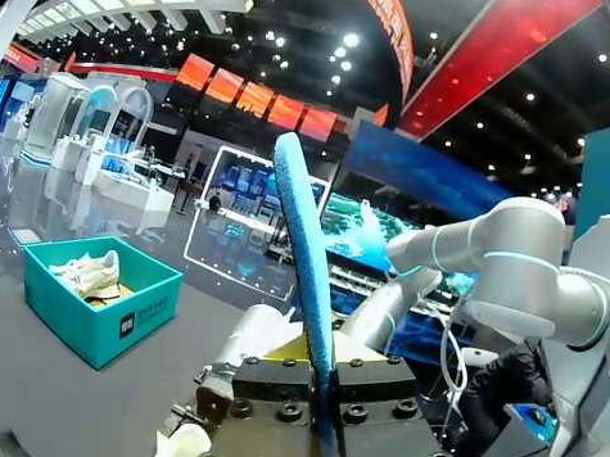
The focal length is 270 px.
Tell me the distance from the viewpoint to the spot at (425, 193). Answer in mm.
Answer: Approx. 2436 mm.
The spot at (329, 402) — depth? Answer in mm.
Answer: Approx. 86 mm.
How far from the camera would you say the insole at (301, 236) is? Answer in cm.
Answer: Approx. 8.4 cm.
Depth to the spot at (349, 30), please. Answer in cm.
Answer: Approx. 404.1 cm.
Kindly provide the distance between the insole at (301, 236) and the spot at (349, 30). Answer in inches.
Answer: Approx. 215.6 in.
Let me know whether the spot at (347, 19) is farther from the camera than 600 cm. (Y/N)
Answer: N.
